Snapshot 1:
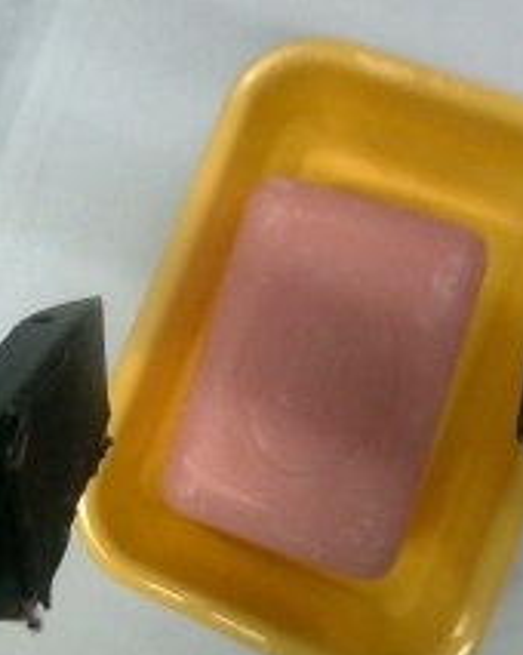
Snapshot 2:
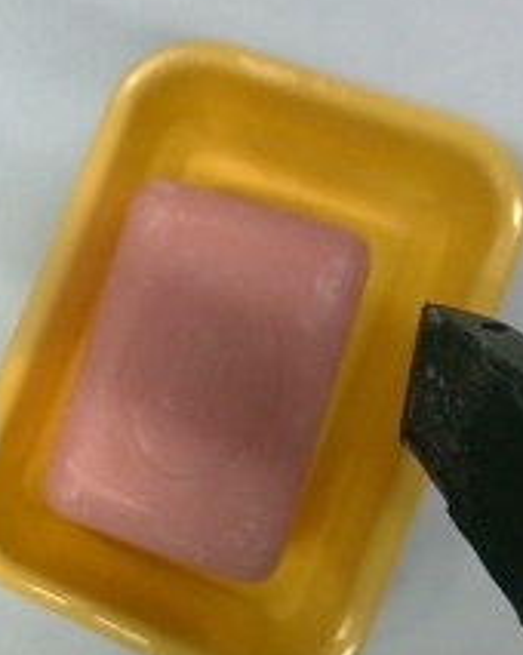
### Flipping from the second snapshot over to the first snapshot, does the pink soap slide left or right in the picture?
right

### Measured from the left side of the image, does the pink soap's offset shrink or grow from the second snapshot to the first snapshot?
grow

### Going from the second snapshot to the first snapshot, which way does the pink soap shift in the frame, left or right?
right

